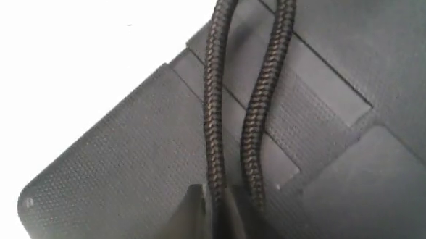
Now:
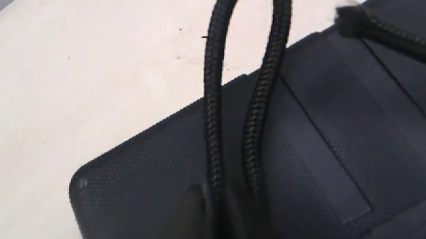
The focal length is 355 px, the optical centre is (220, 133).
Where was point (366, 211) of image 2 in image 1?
[296, 173]
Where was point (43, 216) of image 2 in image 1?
[9, 237]
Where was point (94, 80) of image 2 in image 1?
[28, 90]
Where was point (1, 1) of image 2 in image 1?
out of view
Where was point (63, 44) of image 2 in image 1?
out of view
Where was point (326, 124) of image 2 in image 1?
[248, 98]
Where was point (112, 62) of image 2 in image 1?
[43, 69]
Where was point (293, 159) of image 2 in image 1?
[224, 139]
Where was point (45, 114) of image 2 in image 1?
out of view
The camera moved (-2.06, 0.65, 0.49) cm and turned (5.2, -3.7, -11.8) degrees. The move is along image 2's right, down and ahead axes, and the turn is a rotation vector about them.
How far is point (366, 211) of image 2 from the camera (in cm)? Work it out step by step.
Same point in image 1: (296, 173)
Lens distortion: small
With the camera's turn undone = (296, 173) rotated by (-5.2, 3.7, 11.8) degrees = (308, 224)
Disparity in x = 308 − 366 = -58 px
Pixels from centre = 308 − 220 = 88 px
Depth = (focal length × move right − pixels from centre × move ahead) / disparity = (355 × (-2.06) − 88 × 0.49) / (-58) = (-731.3 − 43.12) / (-58) = -774.42 / (-58) = 13.4 cm
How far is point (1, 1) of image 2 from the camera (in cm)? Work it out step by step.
Same point in image 1: out of view, so can't triangulate
Depth ≈ 30.5 cm
